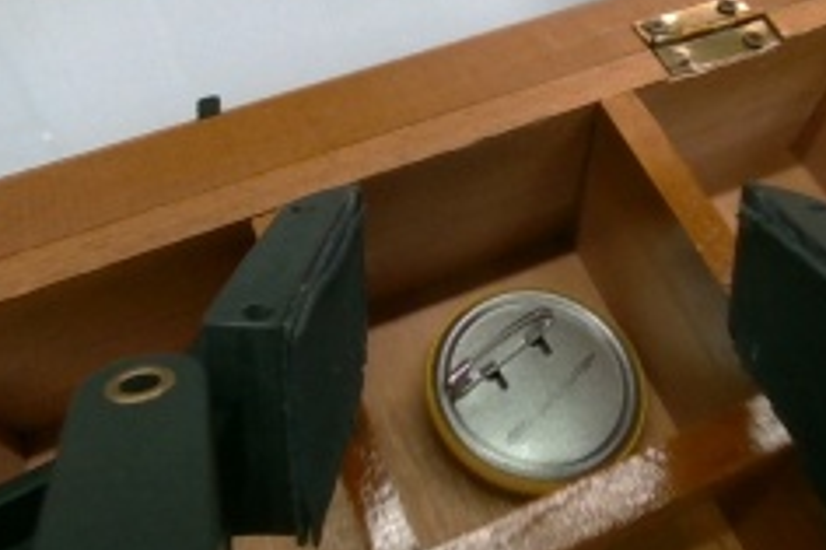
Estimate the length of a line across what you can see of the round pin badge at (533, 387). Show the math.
Real span ≈ 3.9 cm
Endpoints: (441, 437), (620, 340)
Apparent span = √((620 - 441)² + (437 - 340)²) = 204 px
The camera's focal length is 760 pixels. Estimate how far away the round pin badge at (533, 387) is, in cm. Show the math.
Distance from the camera = focal length × real span / apparent span = 760 × 3.9 / 204 = 14.5 cm
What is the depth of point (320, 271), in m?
0.081
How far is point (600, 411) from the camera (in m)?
0.135
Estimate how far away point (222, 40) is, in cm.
18.8
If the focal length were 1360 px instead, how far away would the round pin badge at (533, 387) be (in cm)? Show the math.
Distance from the camera = focal length × real span / apparent span = 1360 × 3.9 / 204 = 26.0 cm
